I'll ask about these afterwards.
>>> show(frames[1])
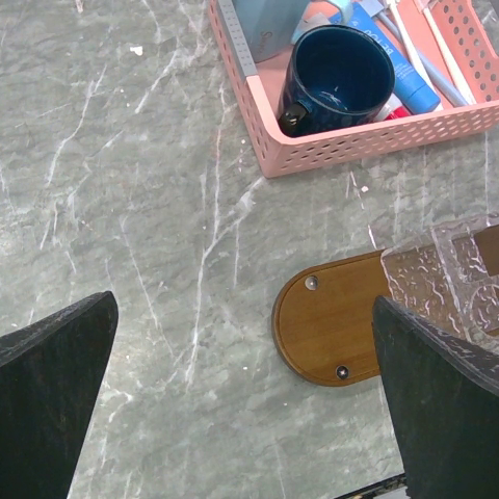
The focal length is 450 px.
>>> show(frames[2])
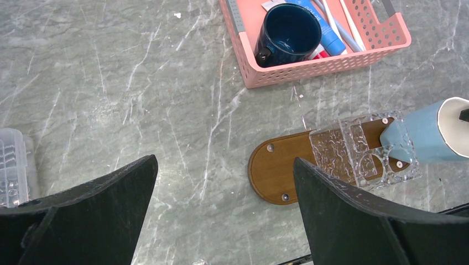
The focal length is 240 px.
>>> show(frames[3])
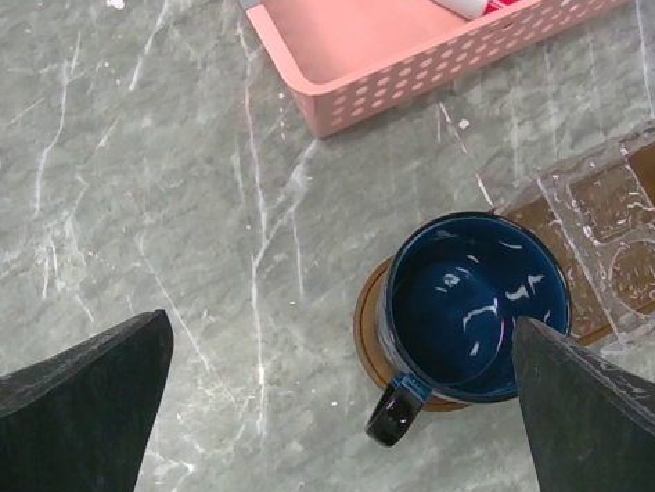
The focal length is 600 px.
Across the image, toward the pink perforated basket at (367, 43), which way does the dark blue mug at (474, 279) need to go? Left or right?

left

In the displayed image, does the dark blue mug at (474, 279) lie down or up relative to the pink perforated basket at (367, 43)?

down

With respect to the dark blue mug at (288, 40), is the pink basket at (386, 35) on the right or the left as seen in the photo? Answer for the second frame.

right

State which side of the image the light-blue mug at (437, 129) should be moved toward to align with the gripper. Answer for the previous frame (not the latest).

left

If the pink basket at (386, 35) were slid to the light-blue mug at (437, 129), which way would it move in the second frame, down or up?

down

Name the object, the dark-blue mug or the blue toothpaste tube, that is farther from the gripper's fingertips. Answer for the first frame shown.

the blue toothpaste tube

